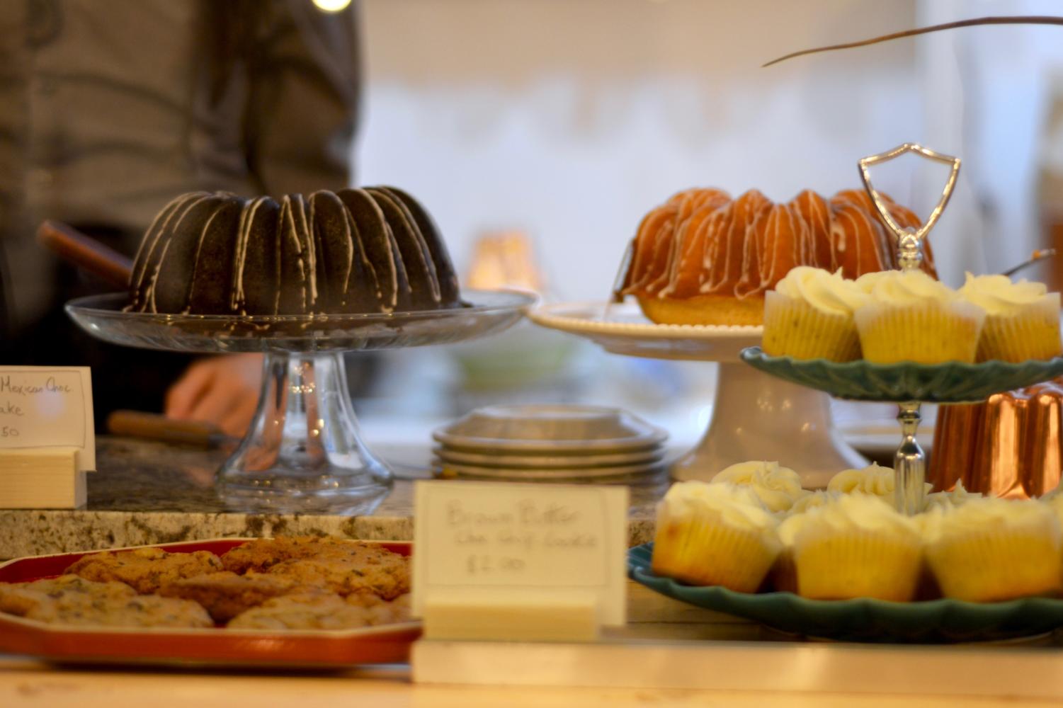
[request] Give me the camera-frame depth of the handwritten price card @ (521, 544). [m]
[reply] Approximately 0.917 m
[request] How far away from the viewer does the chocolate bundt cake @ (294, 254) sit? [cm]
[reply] Approximately 123.6 cm
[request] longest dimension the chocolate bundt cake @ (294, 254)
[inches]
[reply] Approximately 8.4 in
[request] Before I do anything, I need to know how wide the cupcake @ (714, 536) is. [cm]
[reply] Approximately 6.5 cm
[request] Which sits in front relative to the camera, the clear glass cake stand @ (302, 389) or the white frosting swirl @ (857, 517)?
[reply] The white frosting swirl
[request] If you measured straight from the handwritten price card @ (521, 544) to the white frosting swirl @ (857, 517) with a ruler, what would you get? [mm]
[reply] Approximately 170 mm
